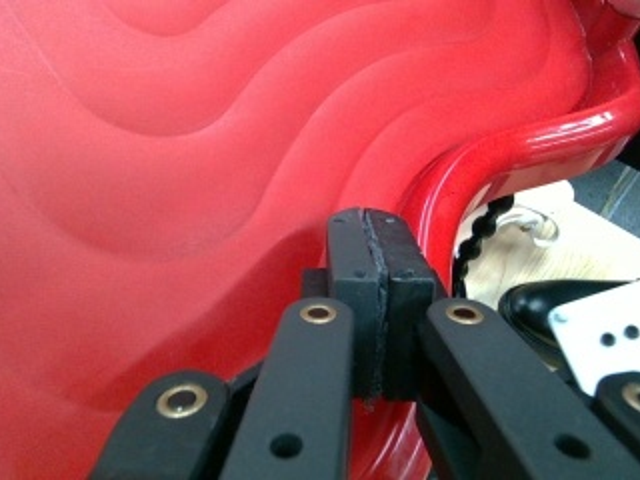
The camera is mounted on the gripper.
How far is it from the red lid seen at [145, 151] over to the point at [235, 321]? Give it in millimetres. Answer in a sentence.

distance from the red lid seen at [145, 151] to the point at [235, 321] is roughly 45 mm

Of the point at [461, 323] and the point at [281, 143], which is a longer way from the camera? Answer in a sentence.

Of the point at [461, 323] and the point at [281, 143], the one with the larger depth is the point at [281, 143].

What depth does the camera see the point at [455, 149] at? Give it in millimetres. Answer in a sentence.

The point at [455, 149] sits 138 mm from the camera.

Which of the two, the point at [577, 129] or the point at [235, 321], is further from the camera? Answer in a sentence.

Between the point at [577, 129] and the point at [235, 321], the greater distance from the camera belongs to the point at [577, 129].

dist the point at [455, 149] to the point at [577, 129]? Give it in millimetres. Answer in a sentence.

Between the point at [455, 149] and the point at [577, 129], the distance is 44 mm.

For the log: distance between the point at [281, 143] and the point at [461, 323]? Give it in millimetres. Answer in a sentence.

Taking depth into account, the point at [281, 143] and the point at [461, 323] are 69 mm apart.

